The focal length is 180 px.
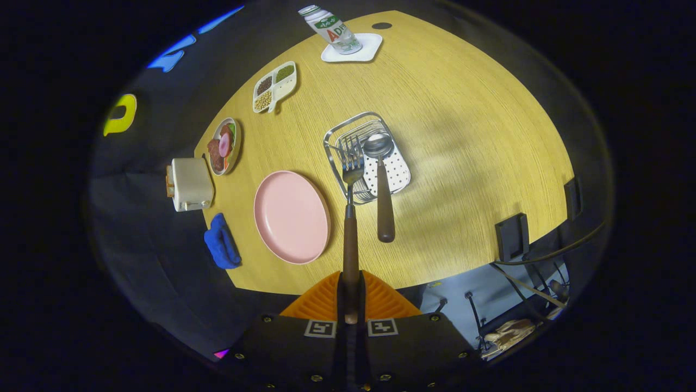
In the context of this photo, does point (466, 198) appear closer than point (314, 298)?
No

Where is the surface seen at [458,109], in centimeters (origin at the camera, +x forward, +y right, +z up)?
(21.0, 17.0, 16.4)

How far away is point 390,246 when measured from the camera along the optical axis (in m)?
0.278

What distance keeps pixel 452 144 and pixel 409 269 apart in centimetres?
24.5

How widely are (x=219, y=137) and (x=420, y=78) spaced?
0.628 metres

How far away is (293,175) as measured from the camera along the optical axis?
32.2cm

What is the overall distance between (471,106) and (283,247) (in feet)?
1.598

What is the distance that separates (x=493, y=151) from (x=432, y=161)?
112mm

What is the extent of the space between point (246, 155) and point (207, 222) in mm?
464

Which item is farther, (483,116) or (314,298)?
(483,116)

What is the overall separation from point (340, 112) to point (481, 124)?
0.251 m

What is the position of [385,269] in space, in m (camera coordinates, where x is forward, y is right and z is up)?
(0.283, 0.058, -0.146)

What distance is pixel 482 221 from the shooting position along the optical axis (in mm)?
218

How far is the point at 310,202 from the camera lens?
322mm

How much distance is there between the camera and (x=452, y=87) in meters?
0.203

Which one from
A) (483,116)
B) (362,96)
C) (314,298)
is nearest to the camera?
(314,298)

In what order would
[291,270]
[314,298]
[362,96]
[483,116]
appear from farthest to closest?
1. [291,270]
2. [362,96]
3. [483,116]
4. [314,298]

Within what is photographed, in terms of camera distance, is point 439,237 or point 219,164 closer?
point 439,237

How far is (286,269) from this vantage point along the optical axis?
37.6 cm

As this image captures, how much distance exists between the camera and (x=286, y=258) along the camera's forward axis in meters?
0.334

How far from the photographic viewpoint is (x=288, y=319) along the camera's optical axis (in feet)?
0.209

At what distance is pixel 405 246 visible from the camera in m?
0.270

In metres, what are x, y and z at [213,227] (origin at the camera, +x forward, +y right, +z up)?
(0.440, -0.469, -0.115)
